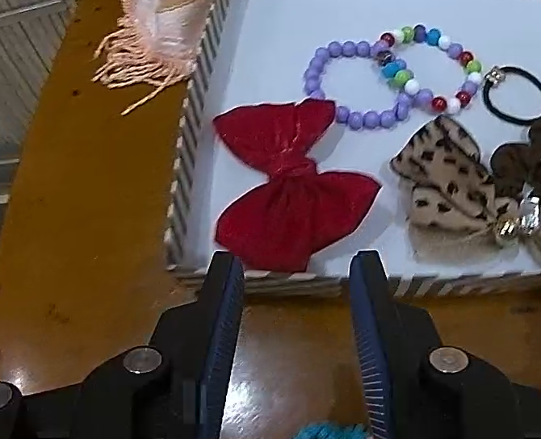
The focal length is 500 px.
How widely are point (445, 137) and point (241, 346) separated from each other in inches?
5.39

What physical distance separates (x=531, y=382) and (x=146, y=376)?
7.90 inches

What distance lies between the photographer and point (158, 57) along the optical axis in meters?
0.322

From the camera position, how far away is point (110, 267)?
10.48 inches

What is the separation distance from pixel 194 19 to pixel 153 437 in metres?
0.291

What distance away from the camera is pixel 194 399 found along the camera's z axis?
7.9cm

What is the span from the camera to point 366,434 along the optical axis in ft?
0.678

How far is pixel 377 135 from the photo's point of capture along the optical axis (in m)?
0.275

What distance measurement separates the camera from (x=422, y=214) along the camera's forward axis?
8.97 inches

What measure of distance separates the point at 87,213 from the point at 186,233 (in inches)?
3.12

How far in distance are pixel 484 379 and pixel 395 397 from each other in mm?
15

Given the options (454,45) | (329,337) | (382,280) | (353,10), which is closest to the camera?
(382,280)

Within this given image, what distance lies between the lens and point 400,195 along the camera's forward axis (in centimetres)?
25.8

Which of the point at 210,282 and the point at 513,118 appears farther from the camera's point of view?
the point at 513,118

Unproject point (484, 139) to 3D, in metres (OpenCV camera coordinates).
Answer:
(0.124, -0.044, 0.266)

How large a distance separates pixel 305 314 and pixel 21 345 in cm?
16.0

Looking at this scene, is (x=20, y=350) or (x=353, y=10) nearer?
(x=20, y=350)

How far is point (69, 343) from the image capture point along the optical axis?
0.818 ft

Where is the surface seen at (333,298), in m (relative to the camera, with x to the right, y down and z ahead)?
(0.031, 0.040, 0.242)

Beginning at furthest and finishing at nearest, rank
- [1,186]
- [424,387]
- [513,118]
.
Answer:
[1,186]
[513,118]
[424,387]

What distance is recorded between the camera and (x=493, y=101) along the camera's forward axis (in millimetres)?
276

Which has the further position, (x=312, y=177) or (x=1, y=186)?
(x=1, y=186)

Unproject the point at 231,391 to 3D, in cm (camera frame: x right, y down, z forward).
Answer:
(-1.9, 8.3, 22.9)
